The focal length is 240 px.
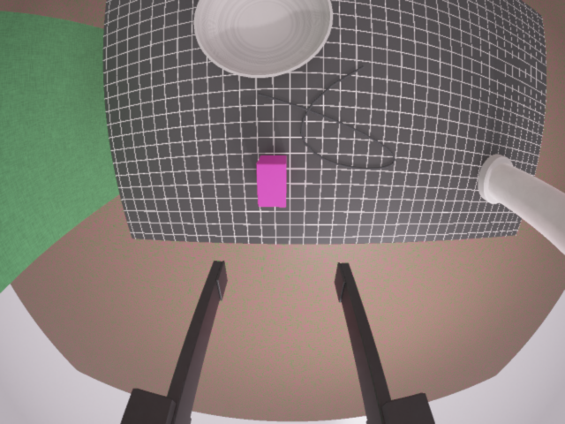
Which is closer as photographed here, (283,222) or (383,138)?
(383,138)

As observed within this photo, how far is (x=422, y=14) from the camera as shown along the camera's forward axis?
223 mm

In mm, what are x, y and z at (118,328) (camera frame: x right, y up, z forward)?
(-1717, -1217, 1919)

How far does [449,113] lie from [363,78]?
0.150 m

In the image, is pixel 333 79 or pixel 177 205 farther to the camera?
pixel 177 205

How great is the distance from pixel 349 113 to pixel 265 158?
0.129 m

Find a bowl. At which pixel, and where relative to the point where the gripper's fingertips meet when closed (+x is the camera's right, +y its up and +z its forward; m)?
[262,34], offset (-0.025, 0.263, 0.116)

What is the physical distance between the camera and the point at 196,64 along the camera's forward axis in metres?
0.272

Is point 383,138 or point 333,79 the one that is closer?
point 333,79

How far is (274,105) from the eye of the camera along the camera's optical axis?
29.7 cm

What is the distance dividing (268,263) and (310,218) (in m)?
1.127

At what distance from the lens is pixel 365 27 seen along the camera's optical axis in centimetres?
24.4

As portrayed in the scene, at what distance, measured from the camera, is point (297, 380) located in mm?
2137

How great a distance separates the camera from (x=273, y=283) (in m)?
1.512

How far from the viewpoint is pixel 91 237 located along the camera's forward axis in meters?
1.426

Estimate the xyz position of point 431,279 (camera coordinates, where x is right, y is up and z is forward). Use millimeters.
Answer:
(1095, -497, 1497)

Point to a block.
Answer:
(271, 180)

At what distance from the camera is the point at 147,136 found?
0.315m

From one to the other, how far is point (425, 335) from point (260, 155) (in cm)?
239.2
